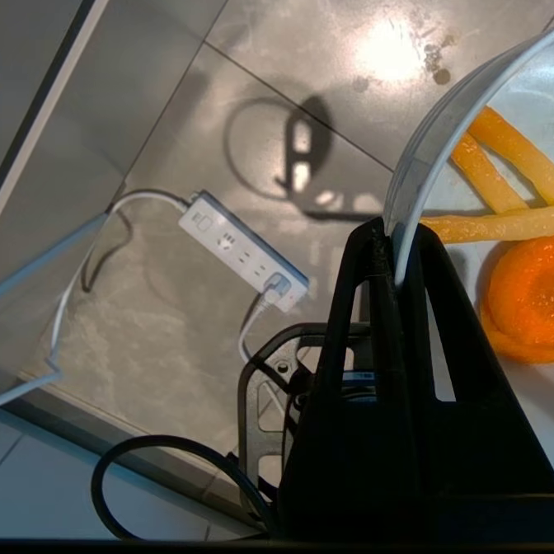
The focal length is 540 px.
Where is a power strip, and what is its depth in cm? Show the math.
Location: (208, 221)
Edge pixels: (190, 206), (299, 298)
Span in the image = sqrt((299 - 190)^2 + (298 - 206)^2) = 143 px
Physical span ≈ 20.9 cm
Depth = focal length * physical span / span in the image = 540 * 20.9 / 143 = 78.9 cm
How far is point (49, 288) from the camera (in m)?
0.631
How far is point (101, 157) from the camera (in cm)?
52.2
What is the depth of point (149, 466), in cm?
96.2
